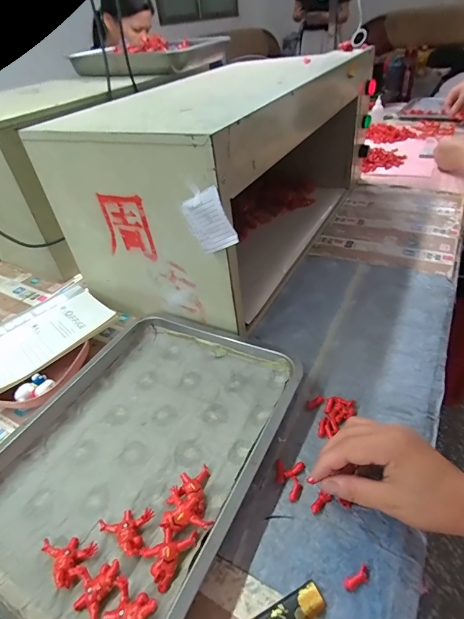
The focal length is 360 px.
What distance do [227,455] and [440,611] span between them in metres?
0.804

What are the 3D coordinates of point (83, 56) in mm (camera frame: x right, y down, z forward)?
(-331, -564, 805)

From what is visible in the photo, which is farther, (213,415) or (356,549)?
(213,415)

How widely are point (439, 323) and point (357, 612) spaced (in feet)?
1.194

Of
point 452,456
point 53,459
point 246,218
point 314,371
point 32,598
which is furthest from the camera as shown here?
point 452,456

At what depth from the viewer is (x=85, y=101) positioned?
0.605 meters

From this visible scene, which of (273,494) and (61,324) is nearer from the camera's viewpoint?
(273,494)

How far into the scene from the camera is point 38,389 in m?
0.451

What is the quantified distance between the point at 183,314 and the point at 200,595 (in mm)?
319

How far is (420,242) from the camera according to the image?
0.646 m

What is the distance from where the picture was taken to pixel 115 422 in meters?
0.429

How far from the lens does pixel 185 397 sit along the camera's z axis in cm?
44.4

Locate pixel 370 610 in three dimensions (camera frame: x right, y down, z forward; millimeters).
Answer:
(105, 228, 274)

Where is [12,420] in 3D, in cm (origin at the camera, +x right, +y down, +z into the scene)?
(-27.2, 13.8, 44.6)

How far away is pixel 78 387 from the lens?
44.0 centimetres

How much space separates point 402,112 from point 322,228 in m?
0.701

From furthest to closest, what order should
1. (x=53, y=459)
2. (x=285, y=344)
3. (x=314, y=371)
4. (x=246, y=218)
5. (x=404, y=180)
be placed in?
(x=404, y=180), (x=246, y=218), (x=285, y=344), (x=314, y=371), (x=53, y=459)

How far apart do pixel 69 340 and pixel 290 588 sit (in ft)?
1.269

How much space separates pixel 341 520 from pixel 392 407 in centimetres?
14.2

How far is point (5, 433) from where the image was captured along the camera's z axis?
0.434 meters

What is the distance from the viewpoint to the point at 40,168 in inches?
18.62

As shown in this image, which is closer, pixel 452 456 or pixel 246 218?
pixel 246 218

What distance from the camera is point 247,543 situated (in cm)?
31.8
